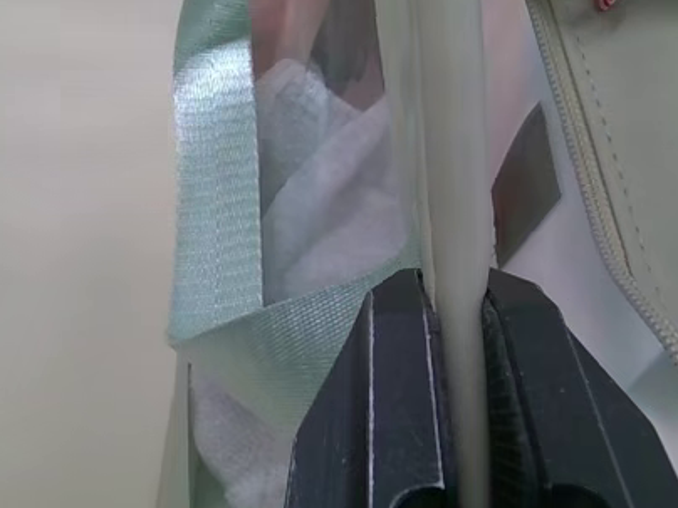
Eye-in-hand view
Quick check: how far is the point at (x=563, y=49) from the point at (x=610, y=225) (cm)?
about 3.7 centimetres
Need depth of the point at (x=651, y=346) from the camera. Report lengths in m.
about 0.102 metres
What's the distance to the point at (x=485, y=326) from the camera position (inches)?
about 3.1 inches
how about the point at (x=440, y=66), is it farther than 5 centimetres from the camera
yes
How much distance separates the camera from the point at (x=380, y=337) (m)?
about 0.073 metres
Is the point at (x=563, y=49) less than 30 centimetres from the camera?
yes
